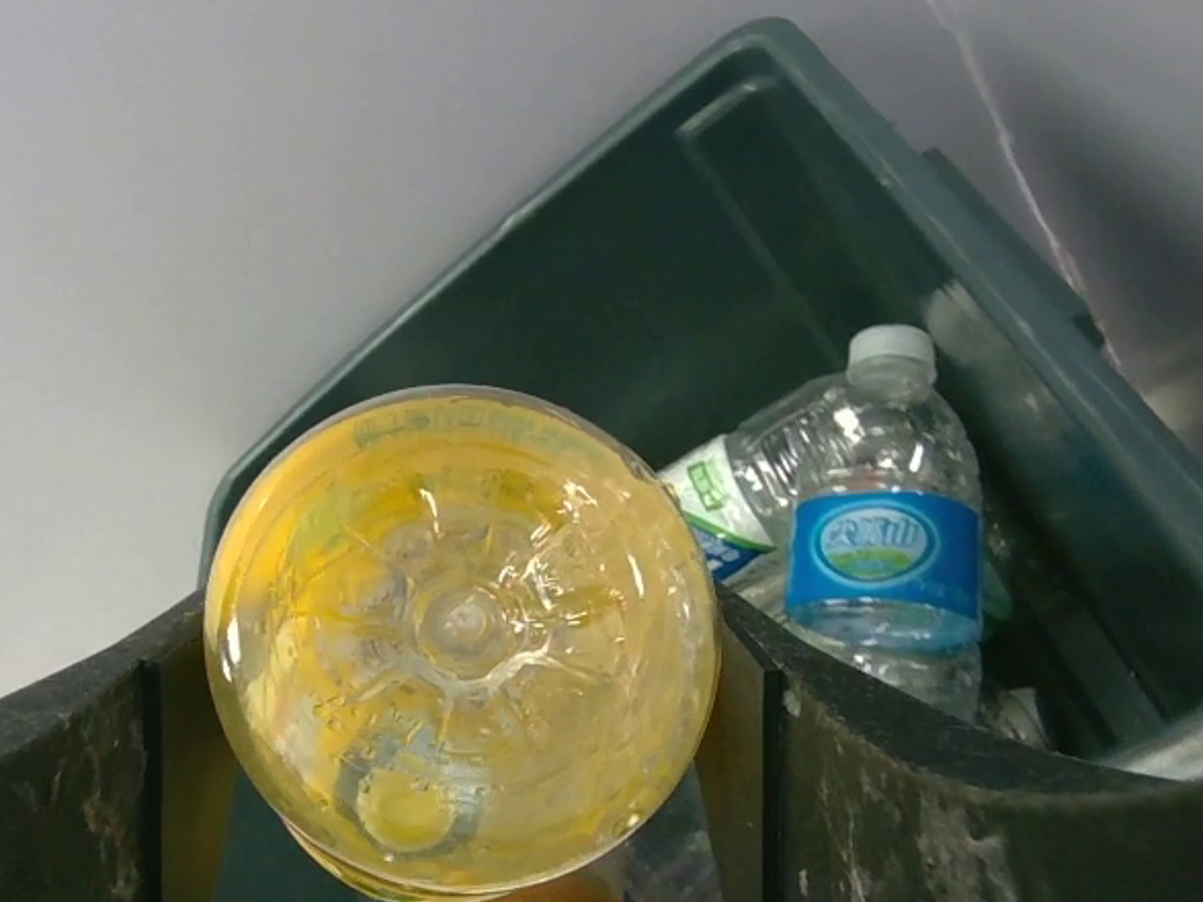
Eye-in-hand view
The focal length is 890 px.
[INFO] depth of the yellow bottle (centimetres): 11.1
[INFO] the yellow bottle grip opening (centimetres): 6.3
